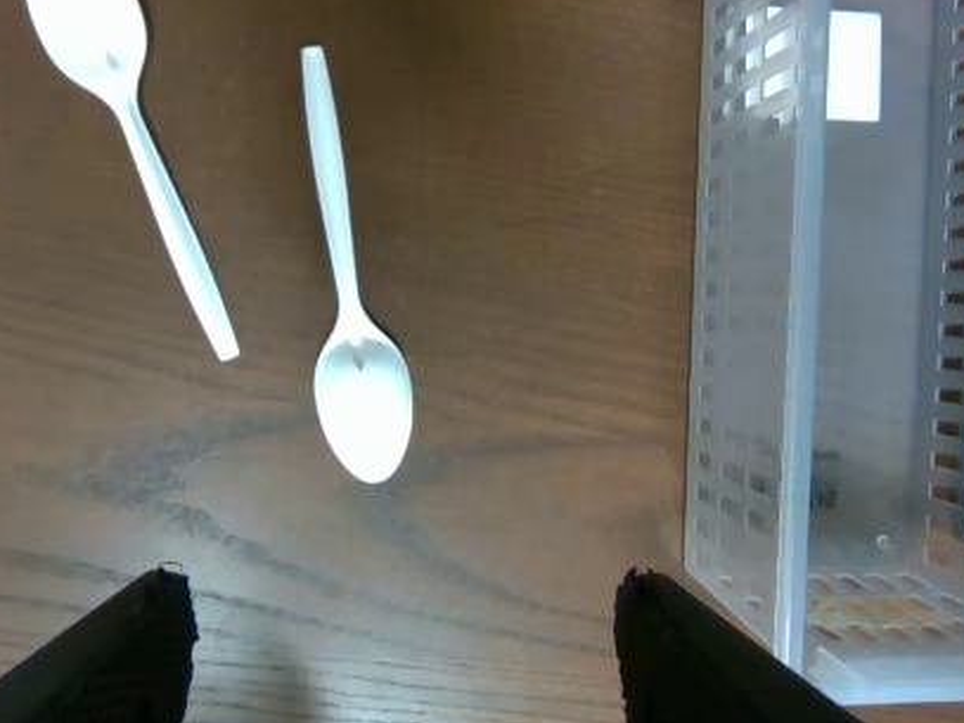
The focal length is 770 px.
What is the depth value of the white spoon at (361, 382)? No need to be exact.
30 centimetres
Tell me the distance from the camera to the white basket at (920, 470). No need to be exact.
32 centimetres
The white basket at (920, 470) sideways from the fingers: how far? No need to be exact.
right by 22 centimetres
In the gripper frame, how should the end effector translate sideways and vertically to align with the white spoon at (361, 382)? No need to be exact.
left by 1 centimetre; down by 7 centimetres
